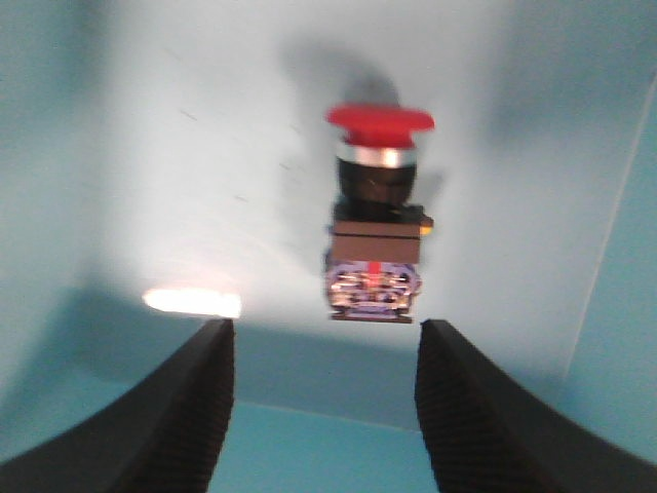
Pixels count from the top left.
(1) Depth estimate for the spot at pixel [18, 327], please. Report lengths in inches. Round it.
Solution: That's 7 inches.
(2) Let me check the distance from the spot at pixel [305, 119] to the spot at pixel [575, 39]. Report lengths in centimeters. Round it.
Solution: Just about 10 centimeters.
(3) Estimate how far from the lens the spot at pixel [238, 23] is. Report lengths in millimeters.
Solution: 185 millimeters from the camera.
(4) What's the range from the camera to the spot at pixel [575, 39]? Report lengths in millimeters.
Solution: The depth is 187 millimeters.
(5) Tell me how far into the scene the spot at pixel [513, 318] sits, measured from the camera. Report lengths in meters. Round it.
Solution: About 0.22 meters from the camera.
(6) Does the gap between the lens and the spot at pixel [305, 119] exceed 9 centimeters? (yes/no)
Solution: Yes.
